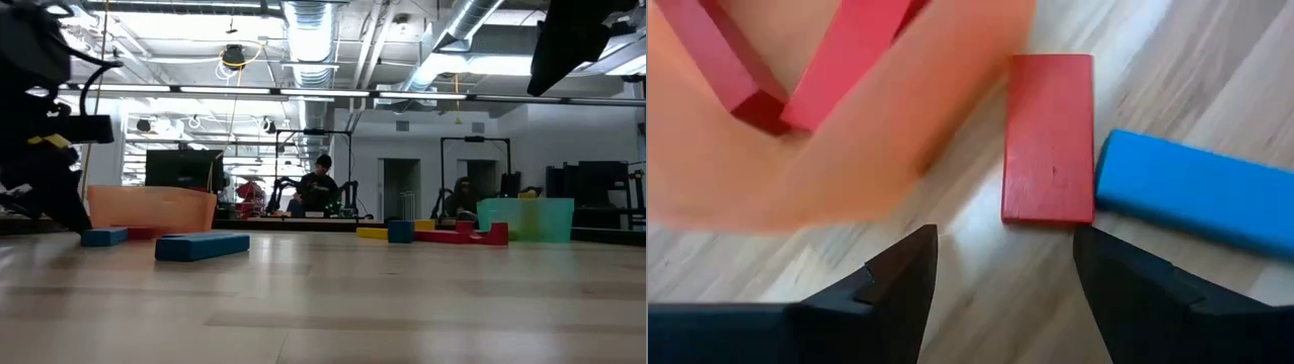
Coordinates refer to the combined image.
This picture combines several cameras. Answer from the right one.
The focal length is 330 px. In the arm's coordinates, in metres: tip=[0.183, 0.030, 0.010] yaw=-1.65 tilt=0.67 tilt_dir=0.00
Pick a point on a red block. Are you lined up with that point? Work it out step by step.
Red block: at (1049, 137)
Going straight down, the gripper lands at: (1003, 246)
Gap right in the picture ≈ 0.016 m
Gap up in the picture ≈ 0.032 m
Picture right, in the arm's axes = (cos(yaw), sin(yaw)) = (cos(-1.65), sin(-1.65)) = (-0.079, -0.997)
Picture up, in the arm's axes = (-sin(yaw), cos(yaw)) = (0.997, -0.079)
Move = gap right · picture right + gap up · picture up = 0.016 · (-0.079, -0.997) + 0.032 · (0.997, -0.079) = (0.031, -0.018) m
Target = tip + move = (0.183, 0.030) + (0.031, -0.018) = (0.214, 0.012) m
Length of the move = √(0.031² + (-0.018)²) = 0.036 m
Lined up (within 0.02 m)? 0.036 ≥ 0.02, so no
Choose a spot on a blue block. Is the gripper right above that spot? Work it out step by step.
Blue block: at (1198, 192)
Going straight down, the gripper lands at: (1003, 246)
Gap right in the picture ≈ 0.060 m
Gap up in the picture ≈ 0.013 m
Picture right, in the arm's axes = (cos(yaw), sin(yaw)) = (cos(-1.65), sin(-1.65)) = (-0.079, -0.997)
Picture up, in the arm's axes = (-sin(yaw), cos(yaw)) = (0.997, -0.079)
Move = gap right · picture right + gap up · picture up = 0.060 · (-0.079, -0.997) + 0.013 · (0.997, -0.079) = (0.008, -0.061) m
Target = tip + move = (0.183, 0.030) + (0.008, -0.061) = (0.191, -0.031) m
Length of the move = √(0.008² + (-0.061)²) = 0.062 m
Lined up (within 0.02 m)? 0.062 ≥ 0.02, so no
